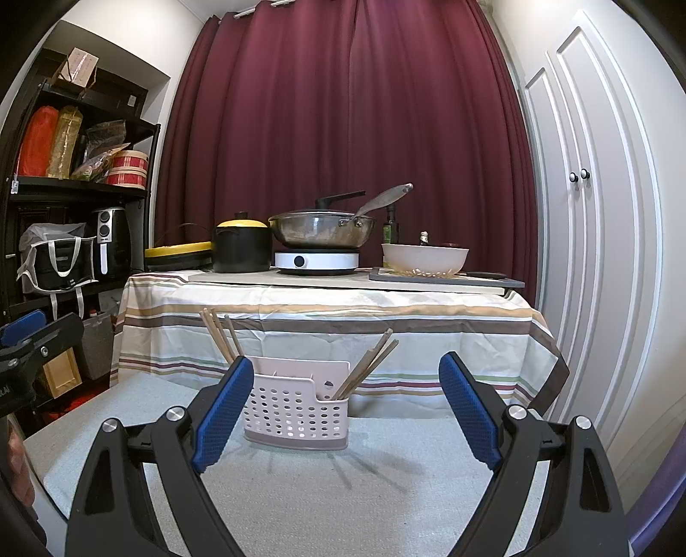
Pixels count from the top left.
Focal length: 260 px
farther object (the white bowl | the pink perforated utensil basket): the white bowl
the white bowl end-to-end length: 0.21 m
